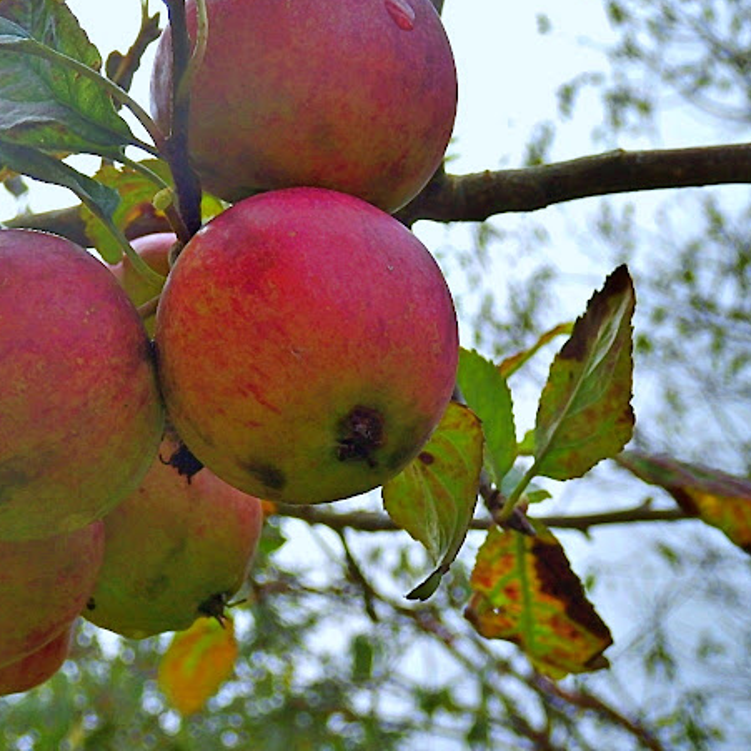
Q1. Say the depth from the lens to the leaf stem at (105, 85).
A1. Close to 33 centimetres.

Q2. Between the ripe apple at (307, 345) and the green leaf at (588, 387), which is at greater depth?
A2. Probably the green leaf.

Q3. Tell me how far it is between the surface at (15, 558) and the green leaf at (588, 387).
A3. Around 14 centimetres.

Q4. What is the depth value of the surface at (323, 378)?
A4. It's roughly 31 centimetres from the lens.

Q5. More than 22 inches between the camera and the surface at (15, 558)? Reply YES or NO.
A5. NO

